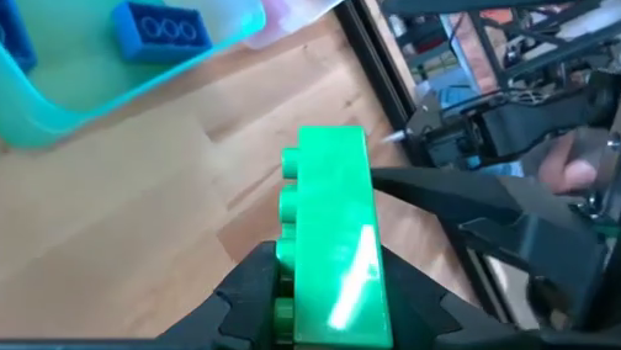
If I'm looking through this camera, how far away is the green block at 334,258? 88 mm
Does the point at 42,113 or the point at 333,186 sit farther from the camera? the point at 42,113
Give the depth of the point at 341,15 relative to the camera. 559 mm
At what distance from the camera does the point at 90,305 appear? 197 mm
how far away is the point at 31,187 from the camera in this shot 193 mm
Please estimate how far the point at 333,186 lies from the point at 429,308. 42 mm
